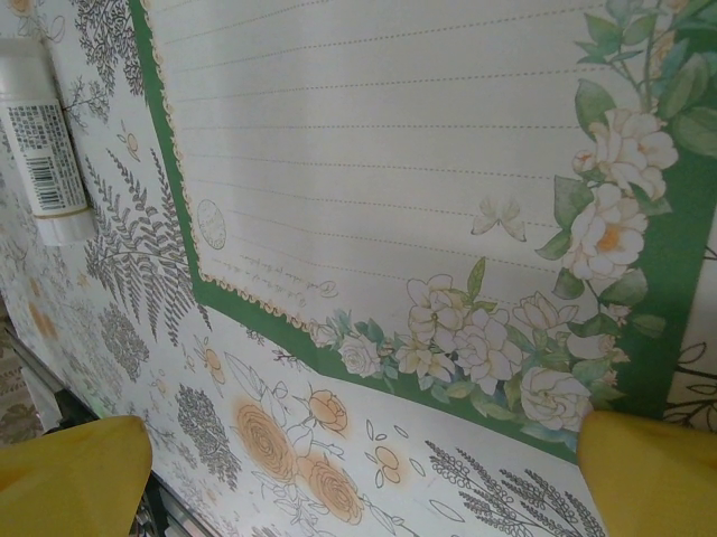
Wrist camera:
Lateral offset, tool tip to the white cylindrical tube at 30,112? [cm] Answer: 16 centimetres to the left, more or less.
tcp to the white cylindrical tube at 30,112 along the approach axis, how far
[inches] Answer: About 6 inches.
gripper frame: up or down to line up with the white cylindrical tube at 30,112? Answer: Shift up.
